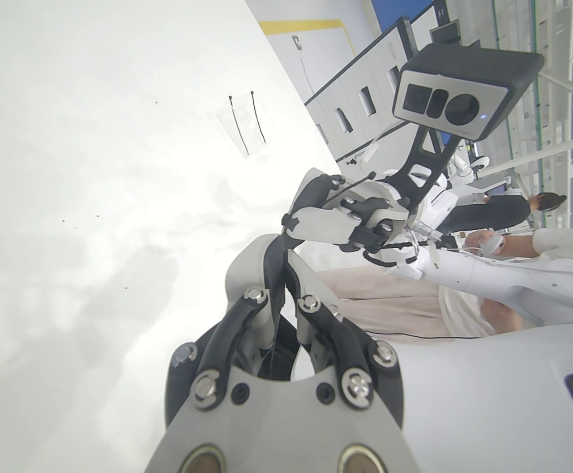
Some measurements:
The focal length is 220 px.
As far as I can tell, the point at (377,130) is 1002 mm from the camera.
The distance from the camera to the point at (148,103) is 294 mm.
Comparing how far the point at (311,347) and the point at (98,217) are from the camera, the farther is the point at (98,217).
The camera sees the point at (161,80) at a depth of 313 mm.
The depth at the point at (95,121) is 245 mm.
